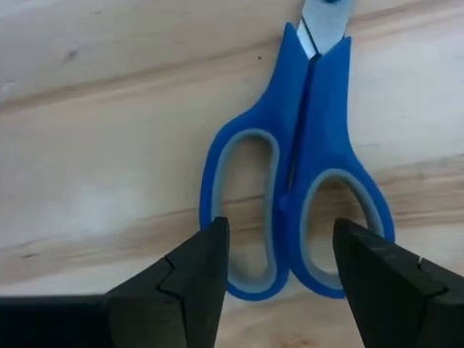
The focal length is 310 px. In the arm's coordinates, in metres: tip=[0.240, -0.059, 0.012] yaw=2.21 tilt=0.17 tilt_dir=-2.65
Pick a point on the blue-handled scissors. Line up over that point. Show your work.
Blue-handled scissors: pixel (292, 184)
Where the gripper would land: (282, 228)
Gap right in the picture: about 0.004 m
Gap up in the picture: about 0.016 m
Picture right, in the arm's axes = (cos(yaw), sin(yaw)) = (cos(2.21), sin(2.21)) = (-0.597, 0.803)
Picture up, in the arm's axes = (-sin(yaw), cos(yaw)) = (-0.803, -0.597)
Move = gap right * picture right + gap up * picture up = 0.004 * (-0.597, 0.803) + 0.016 * (-0.803, -0.597) = (-0.015, -0.006) m
Target = tip + move = (0.240, -0.059) + (-0.015, -0.006) = (0.225, -0.065) m
Distance to move = sqrt((-0.015)^2 + (-0.006)^2) = 0.016 m
Lined up to begin with (within 0.02 m)? 0.016 < 0.02, so yes
